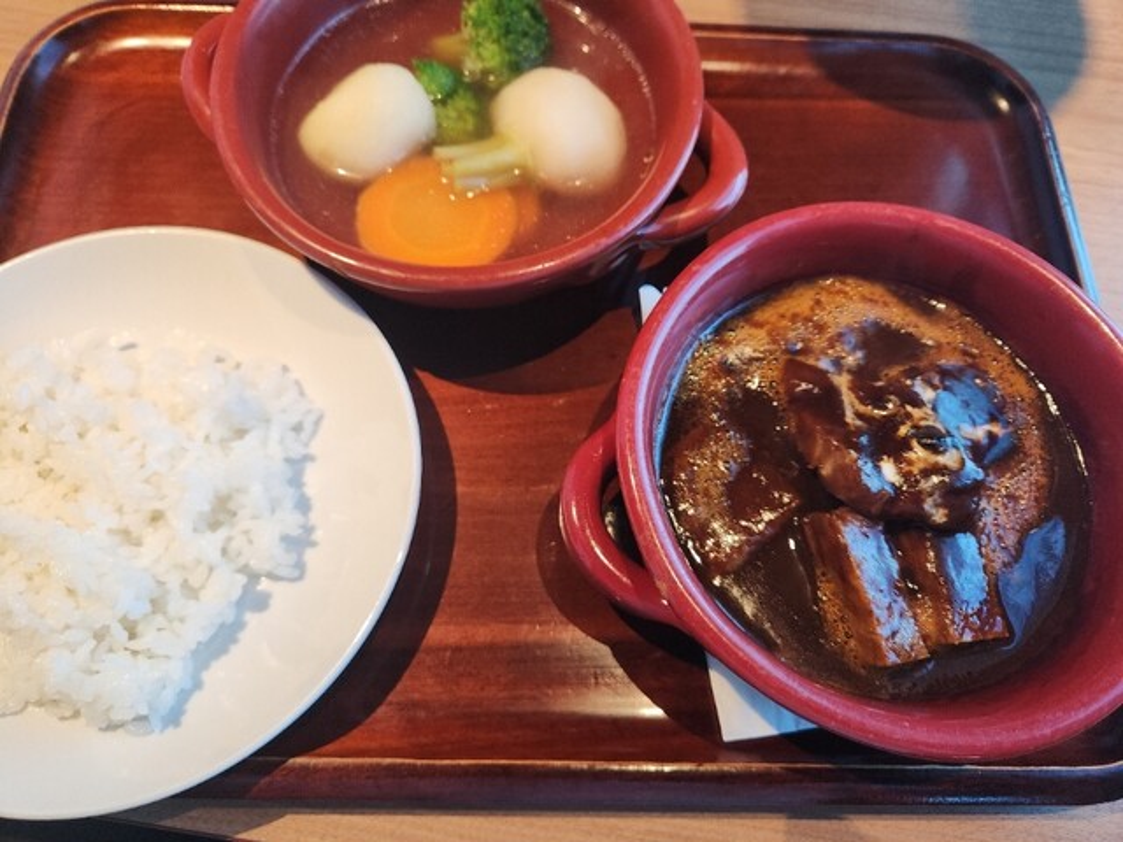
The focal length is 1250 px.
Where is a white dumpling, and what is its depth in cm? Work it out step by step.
Pixel: (369, 123)
Endpoints: (306, 153), (425, 93)
Size in the image = √((425 − 306)² + (153 − 93)²) = 133 px
Real size ≈ 3.9 cm
Depth = focal length × real size / size in the image = 1250 × 3.9 / 133 = 36.7 cm
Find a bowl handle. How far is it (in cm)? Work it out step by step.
Pixel: (597, 534)
Endpoints: (578, 448), (641, 616)
Size in the image = √((641 − 578)² + (616 − 448)²) = 179 px
Real size ≈ 4.5 cm
Depth = focal length × real size / size in the image = 1250 × 4.5 / 179 = 31.4 cm
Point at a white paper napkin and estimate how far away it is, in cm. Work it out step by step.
Pixel: (748, 709)
Endpoints: (709, 683), (806, 730)
Size in the image = √((806 − 709)² + (730 − 683)²) = 108 px
Real size ≈ 2.8 cm
Depth = focal length × real size / size in the image = 1250 × 2.8 / 108 = 32.4 cm
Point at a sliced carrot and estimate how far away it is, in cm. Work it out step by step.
Pixel: (434, 218)
Endpoints: (357, 207), (516, 230)
Size in the image = √((516 − 357)² + (230 − 207)²) = 161 px
Real size ≈ 4.7 cm
Depth = focal length × real size / size in the image = 1250 × 4.7 / 161 = 36.5 cm
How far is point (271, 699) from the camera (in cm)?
32.1
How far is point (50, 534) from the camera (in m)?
0.328
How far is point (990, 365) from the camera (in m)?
0.331
